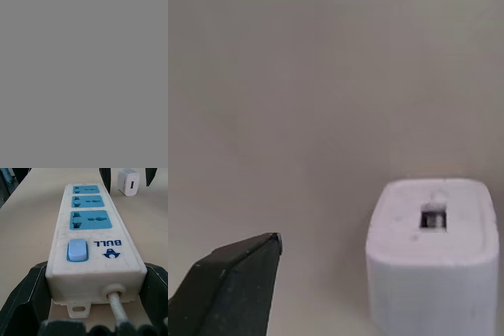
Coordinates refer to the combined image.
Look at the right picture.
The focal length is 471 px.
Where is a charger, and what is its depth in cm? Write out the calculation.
Location: (433, 306)
Opposite edges: (372, 319), (495, 319)
Size in the image = 495 - 372 = 123 px
Physical size: about 2.2 cm
Depth = focal length * physical size / size in the image = 471 * 2.2 / 123 = 8.4 cm
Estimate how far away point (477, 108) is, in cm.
9.6
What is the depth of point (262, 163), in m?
0.106
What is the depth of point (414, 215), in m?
0.090
